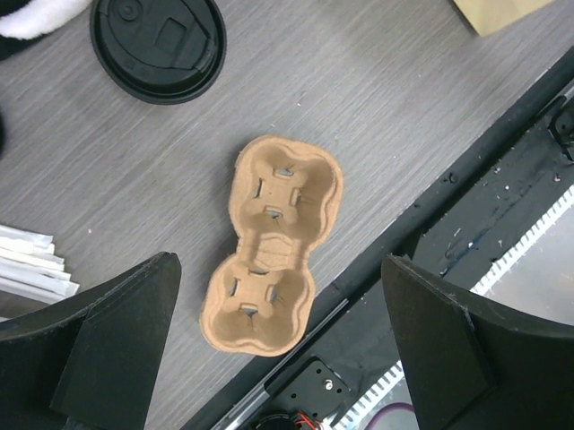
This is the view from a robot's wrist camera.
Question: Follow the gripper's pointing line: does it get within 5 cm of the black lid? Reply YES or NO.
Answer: NO

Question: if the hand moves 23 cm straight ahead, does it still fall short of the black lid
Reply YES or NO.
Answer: NO

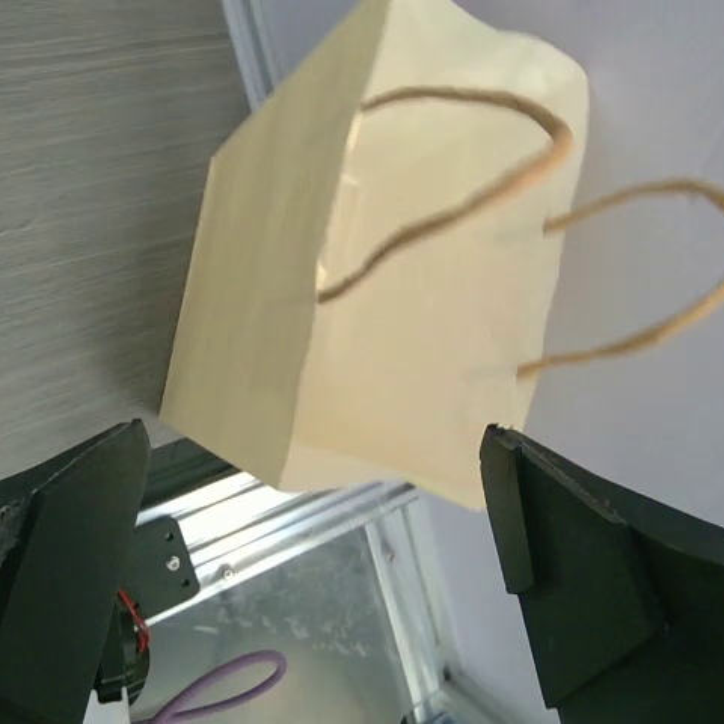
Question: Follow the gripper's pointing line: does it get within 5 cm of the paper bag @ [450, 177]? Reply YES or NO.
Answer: NO

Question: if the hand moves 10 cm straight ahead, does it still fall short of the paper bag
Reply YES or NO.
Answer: YES

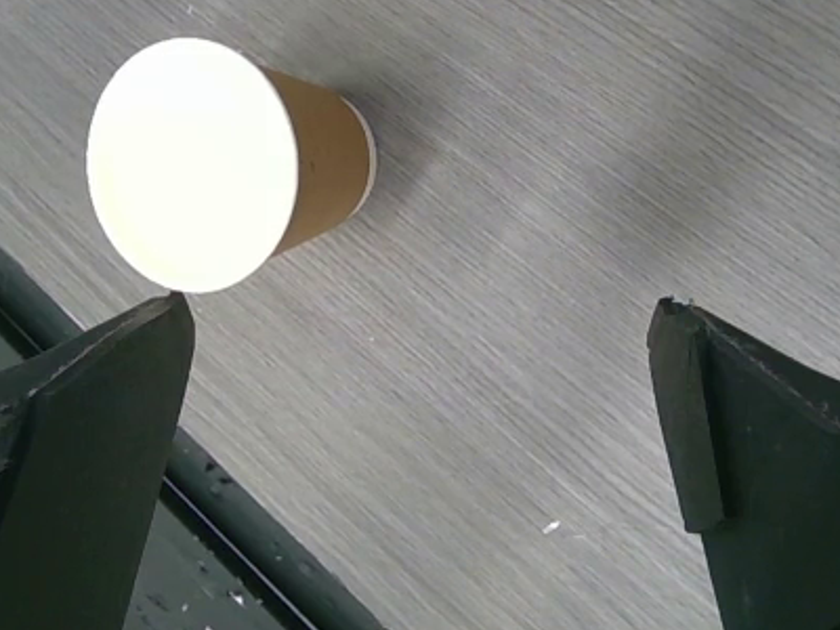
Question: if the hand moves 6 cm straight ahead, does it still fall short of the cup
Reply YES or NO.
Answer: YES

